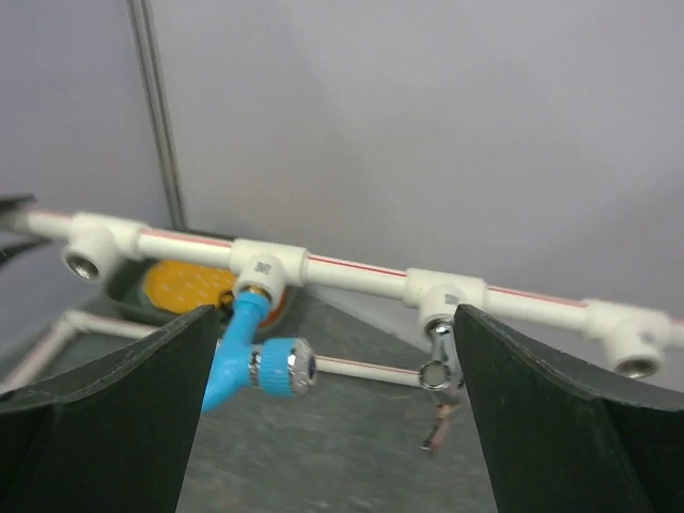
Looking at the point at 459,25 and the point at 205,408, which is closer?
the point at 205,408

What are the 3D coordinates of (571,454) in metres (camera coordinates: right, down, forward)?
(0.043, 0.036, 0.076)

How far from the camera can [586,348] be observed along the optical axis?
0.650 metres

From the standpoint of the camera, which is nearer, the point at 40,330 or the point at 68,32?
the point at 68,32

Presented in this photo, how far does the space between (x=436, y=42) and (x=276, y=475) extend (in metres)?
0.632

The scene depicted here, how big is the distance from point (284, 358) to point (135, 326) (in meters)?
0.602

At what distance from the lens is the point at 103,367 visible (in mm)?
93

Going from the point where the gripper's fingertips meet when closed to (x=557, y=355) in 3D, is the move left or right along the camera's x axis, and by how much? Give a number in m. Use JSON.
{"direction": "right", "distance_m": 0.054}

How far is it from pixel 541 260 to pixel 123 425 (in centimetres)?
63.9

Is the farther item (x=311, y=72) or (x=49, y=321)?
(x=49, y=321)

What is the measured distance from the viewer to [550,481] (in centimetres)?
8.3

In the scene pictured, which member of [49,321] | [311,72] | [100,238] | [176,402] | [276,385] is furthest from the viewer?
[49,321]

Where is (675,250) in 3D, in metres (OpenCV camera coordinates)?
(0.426, -0.009, 0.523)

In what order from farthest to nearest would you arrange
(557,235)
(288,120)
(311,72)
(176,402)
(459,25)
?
(288,120) > (311,72) > (557,235) > (459,25) > (176,402)

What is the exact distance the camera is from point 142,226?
1.209 ft

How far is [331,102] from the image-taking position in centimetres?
66.8

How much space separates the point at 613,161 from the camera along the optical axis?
20.00 inches

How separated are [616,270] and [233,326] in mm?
535

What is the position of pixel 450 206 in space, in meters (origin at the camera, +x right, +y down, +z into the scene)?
(0.173, -0.080, 0.654)

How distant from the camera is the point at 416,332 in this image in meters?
0.801

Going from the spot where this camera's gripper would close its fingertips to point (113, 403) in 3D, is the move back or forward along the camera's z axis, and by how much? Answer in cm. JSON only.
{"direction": "back", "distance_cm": 6.6}

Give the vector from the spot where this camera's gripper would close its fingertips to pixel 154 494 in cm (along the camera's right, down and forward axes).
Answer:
(-4.3, 3.7, -4.8)

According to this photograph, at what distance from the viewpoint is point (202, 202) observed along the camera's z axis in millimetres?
966

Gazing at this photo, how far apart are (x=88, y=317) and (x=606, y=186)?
0.857 metres

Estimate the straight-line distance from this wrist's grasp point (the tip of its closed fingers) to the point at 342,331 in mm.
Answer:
673

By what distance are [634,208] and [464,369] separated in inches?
20.34

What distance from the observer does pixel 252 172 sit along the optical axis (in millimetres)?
836
